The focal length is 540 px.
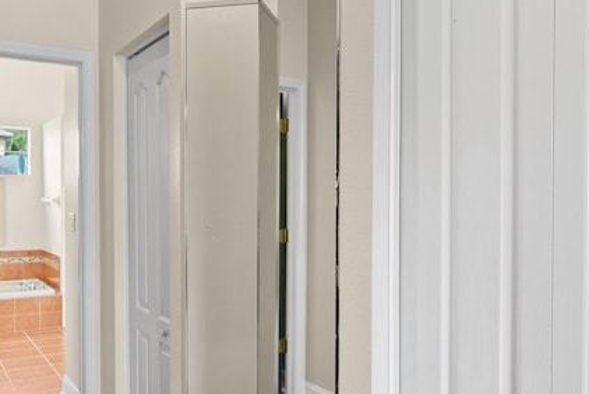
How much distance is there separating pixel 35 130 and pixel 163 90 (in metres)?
4.85

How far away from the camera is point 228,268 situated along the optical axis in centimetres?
210

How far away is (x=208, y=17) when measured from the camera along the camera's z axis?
2.14m

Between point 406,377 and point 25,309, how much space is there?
5.81 metres

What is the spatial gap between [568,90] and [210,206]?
154 centimetres

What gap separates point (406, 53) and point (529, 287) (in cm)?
52

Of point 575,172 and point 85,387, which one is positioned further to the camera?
point 85,387

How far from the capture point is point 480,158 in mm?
971

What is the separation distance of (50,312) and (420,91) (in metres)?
5.99

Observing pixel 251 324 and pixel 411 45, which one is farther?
pixel 251 324

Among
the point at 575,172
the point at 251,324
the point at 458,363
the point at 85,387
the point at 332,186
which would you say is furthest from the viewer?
the point at 85,387

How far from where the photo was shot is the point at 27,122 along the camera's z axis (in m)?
6.58

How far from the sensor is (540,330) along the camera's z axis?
0.87 metres

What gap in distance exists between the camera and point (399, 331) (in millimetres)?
1131

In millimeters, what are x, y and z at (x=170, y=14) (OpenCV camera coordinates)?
(-515, -756, 2278)

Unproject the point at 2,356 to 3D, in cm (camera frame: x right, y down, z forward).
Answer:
(-274, 149, 497)

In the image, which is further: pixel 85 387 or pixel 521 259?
pixel 85 387

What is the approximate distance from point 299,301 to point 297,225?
8.2 inches

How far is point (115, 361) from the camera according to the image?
9.53ft

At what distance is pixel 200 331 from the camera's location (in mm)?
2154

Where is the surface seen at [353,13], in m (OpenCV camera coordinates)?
(0.13, -0.41, 1.25)

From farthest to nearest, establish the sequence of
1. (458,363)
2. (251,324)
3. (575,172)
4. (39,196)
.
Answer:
(39,196), (251,324), (458,363), (575,172)

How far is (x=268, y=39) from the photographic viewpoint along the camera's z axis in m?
1.77
